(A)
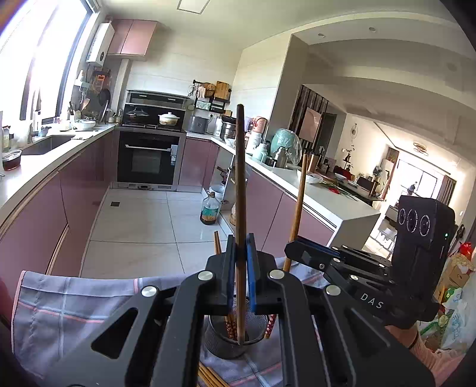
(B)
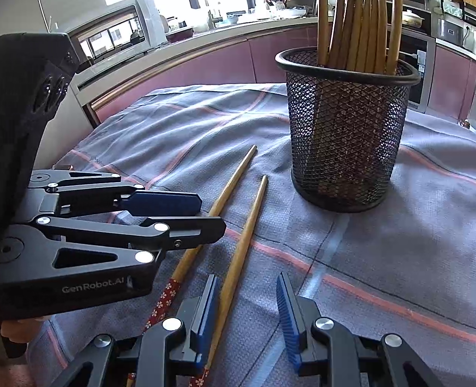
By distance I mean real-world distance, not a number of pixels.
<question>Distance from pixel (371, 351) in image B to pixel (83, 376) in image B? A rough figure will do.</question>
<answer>The segment joining pixel (83, 376) in image B and pixel (371, 351) in image B has a length of 0.1 metres.</answer>
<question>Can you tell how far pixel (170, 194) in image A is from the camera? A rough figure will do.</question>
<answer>In camera coordinates, pixel (170, 194) in image A has a depth of 2.3 metres.</answer>
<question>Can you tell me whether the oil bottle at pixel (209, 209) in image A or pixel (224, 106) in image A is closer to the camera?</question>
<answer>Comparing the oil bottle at pixel (209, 209) in image A and pixel (224, 106) in image A, the smaller distance from the camera belongs to the oil bottle at pixel (209, 209) in image A.</answer>
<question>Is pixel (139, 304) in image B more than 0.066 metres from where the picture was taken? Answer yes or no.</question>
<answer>Yes</answer>
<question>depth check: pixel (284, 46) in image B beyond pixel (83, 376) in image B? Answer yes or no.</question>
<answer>Yes</answer>
